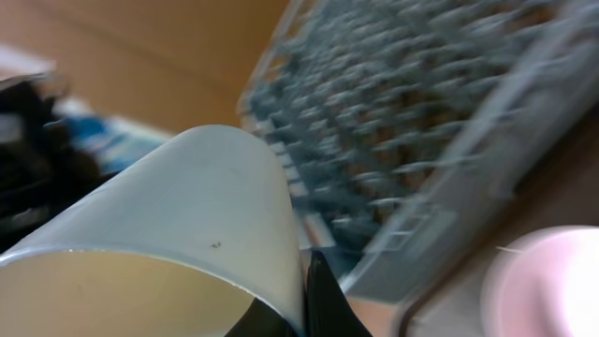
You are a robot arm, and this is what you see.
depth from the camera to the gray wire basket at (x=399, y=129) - 0.39 meters.
